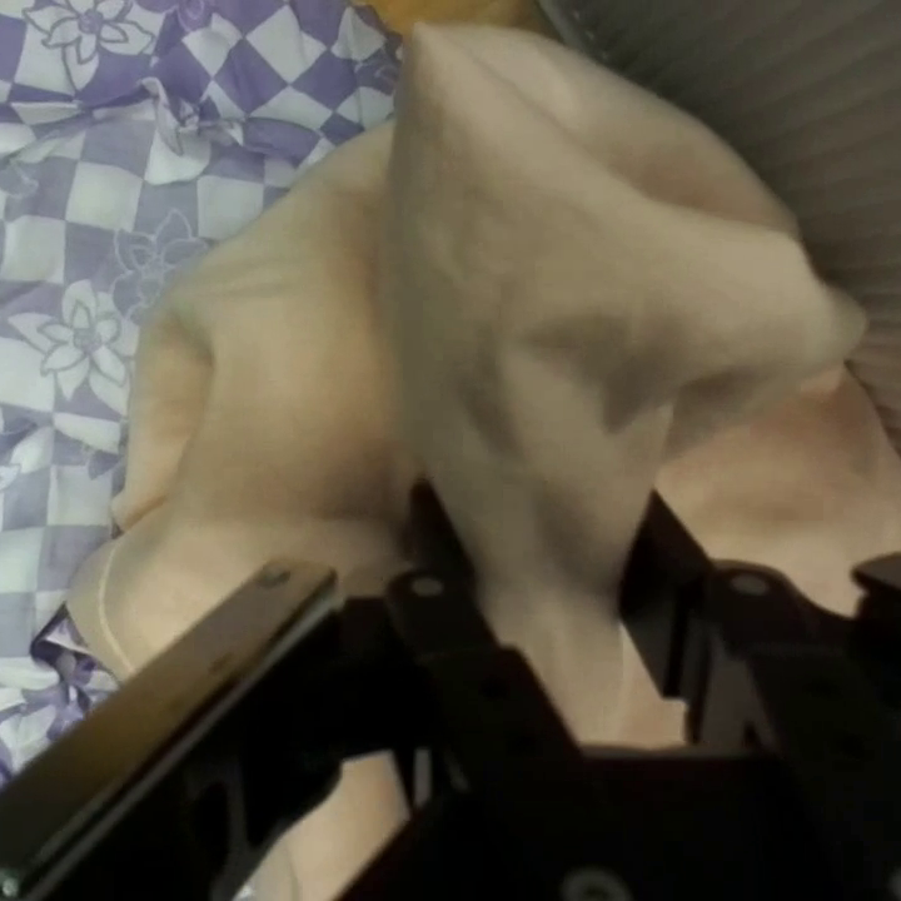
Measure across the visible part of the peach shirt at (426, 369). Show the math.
Real span: about 16.5 cm
Opposite edges: (144, 330), (887, 434)
Span in pixels = sqrt((887 - 144)^2 + (434 - 330)^2) = 750 px
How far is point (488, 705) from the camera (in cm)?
9.4
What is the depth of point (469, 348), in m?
0.142
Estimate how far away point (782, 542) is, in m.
0.187
